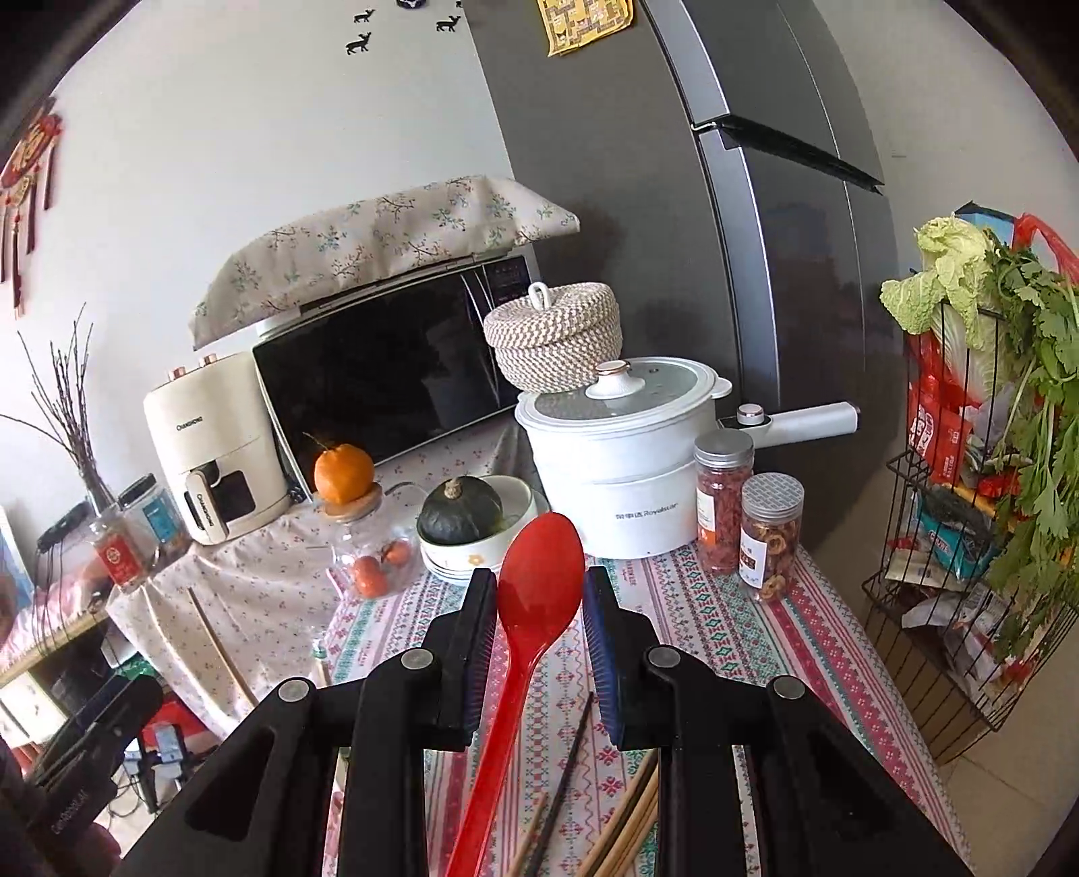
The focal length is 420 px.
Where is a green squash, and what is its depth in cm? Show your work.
Position in the image: (462, 510)
Edges: (417, 520), (500, 501)
Size in pixels = sqrt((500 - 417)^2 + (520 - 501)^2) = 85 px
Physical size ≈ 10.3 cm
Distance from the camera = focal length * physical size / size in pixels = 420 * 10.3 / 85 = 50.9 cm
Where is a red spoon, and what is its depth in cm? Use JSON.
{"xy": [541, 579], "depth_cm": 12.6}
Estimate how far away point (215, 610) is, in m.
0.536
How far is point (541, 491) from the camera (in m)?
0.692
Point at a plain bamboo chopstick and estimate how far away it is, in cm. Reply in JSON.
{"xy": [646, 768], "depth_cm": 24.5}
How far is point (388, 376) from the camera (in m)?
0.569
